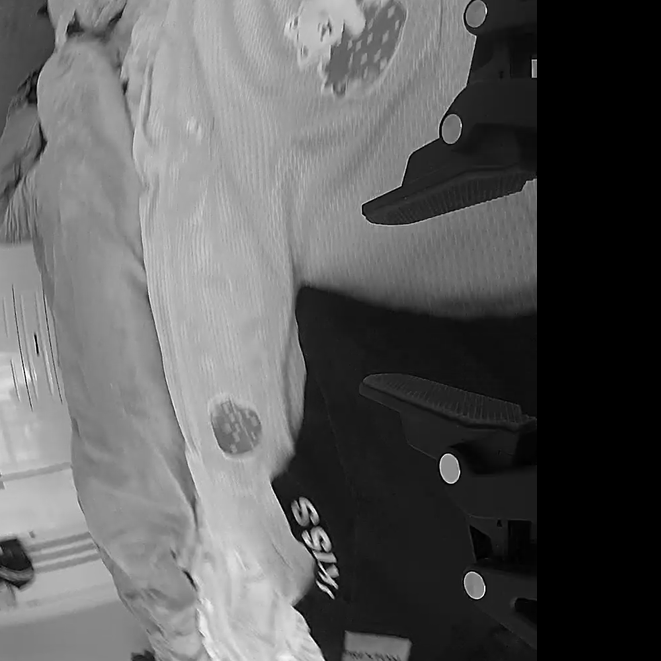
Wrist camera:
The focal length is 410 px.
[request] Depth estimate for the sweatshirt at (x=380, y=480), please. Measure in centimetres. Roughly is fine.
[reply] 22
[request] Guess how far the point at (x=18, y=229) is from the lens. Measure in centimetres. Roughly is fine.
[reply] 93
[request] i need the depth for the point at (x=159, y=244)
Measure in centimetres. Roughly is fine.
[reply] 42
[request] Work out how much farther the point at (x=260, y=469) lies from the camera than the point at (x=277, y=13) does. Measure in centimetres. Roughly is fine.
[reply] 12
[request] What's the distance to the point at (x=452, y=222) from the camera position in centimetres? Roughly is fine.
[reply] 16
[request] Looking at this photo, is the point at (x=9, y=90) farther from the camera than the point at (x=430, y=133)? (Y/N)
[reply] Y
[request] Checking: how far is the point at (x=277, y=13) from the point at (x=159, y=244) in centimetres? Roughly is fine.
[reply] 27
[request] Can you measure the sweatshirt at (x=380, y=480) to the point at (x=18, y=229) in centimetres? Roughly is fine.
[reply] 110
